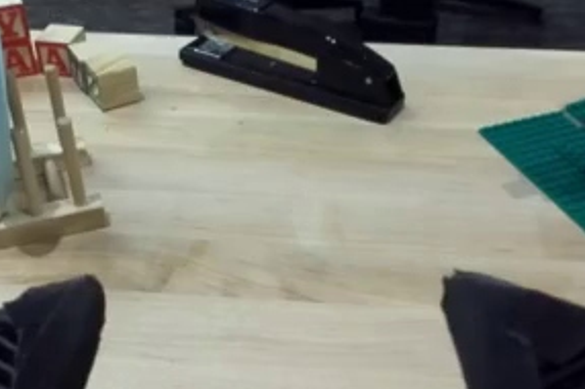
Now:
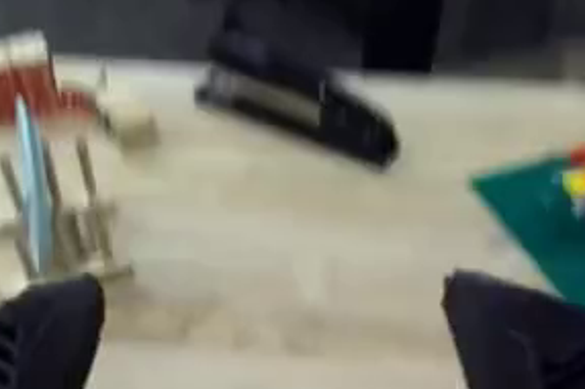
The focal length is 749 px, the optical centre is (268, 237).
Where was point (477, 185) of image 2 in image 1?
[490, 133]
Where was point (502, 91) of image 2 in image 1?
[511, 52]
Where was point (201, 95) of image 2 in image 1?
[188, 52]
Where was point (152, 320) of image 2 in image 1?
[128, 269]
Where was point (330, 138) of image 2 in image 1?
[328, 85]
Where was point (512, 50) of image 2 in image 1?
hidden
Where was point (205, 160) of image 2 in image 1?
[191, 115]
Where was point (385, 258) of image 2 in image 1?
[393, 204]
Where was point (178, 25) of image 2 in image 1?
hidden
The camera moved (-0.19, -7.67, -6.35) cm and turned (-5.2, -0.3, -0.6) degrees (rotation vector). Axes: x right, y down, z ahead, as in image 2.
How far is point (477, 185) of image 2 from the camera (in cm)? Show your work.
Same point in image 1: (490, 133)
Lens distortion: small
With the camera's turn undone = (490, 133) rotated by (5.2, 0.3, 0.6) degrees = (500, 65)
Parallax in y = 65 - 185 = -120 px
Pixels from centre = 65 - 237 = -172 px
Depth = (focal length × move down - pixels from centre × move ahead) / parallax = (749 × (-7.67) - (-172) × (-6.35)) / (-120) = (-5744.83 - 1092.2) / (-120) = -6837.03 / (-120) = 57.0 cm
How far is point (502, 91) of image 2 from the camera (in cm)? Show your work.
Same point in image 1: (511, 52)
Lens distortion: small
With the camera's turn undone = (511, 52) rotated by (5.2, 0.3, 0.6) degrees = (524, -20)
Parallax in y = -20 - 91 = -111 px
Pixels from centre = -20 - 237 = -257 px
Depth = (focal length × move down - pixels from centre × move ahead) / parallax = (749 × (-7.67) - (-257) × (-6.35)) / (-111) = (-5744.83 - 1631.95) / (-111) = -7376.78 / (-111) = 66.5 cm
